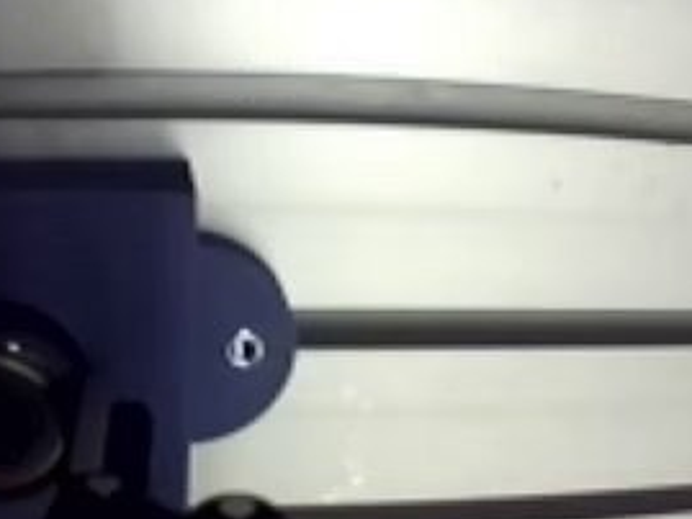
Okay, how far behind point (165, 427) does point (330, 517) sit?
4.7 centimetres farther.
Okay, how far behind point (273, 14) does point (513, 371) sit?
3.8 centimetres farther.
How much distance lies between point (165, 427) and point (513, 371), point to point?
Around 8.4 centimetres.
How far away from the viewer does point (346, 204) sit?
20.4 centimetres from the camera.
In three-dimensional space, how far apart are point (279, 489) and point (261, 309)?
Best guess: 5.0 centimetres.
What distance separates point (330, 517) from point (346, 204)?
Somewhere around 8.0 centimetres.
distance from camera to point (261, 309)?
It's about 19.7 centimetres away.
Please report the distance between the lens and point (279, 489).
It's about 22.3 centimetres away.
